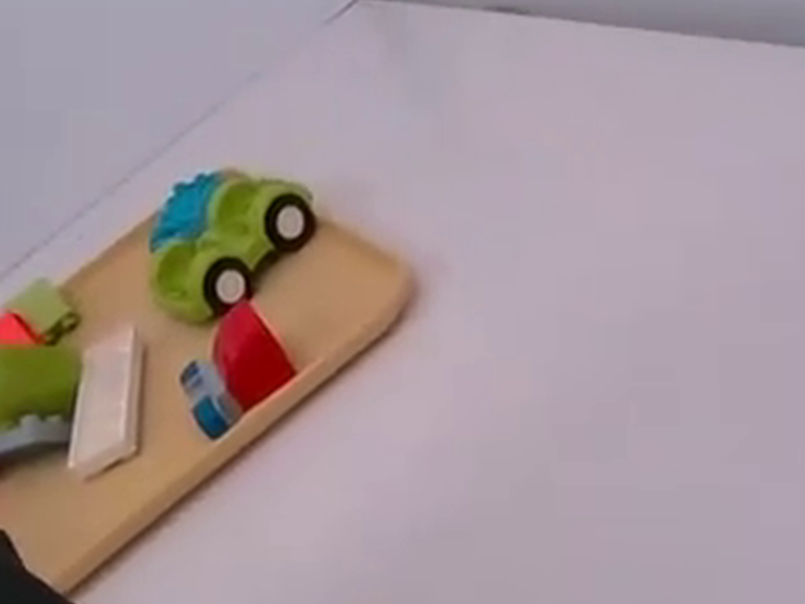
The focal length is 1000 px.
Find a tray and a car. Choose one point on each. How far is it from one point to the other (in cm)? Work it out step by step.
Tray: pixel (332, 296), depth ≈ 48.2 cm
Car: pixel (225, 225), depth ≈ 54.1 cm
Offset across the image ≈ 7.3 cm
Depth offset = 54.1 - 48.2 = 5.9 cm
Straight-line distance = √(offset across the image² + depth offset²) = √(7.3² + 5.9²) = 9.4 cm
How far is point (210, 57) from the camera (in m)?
0.765
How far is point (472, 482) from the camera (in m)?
0.349
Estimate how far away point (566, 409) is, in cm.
35.3
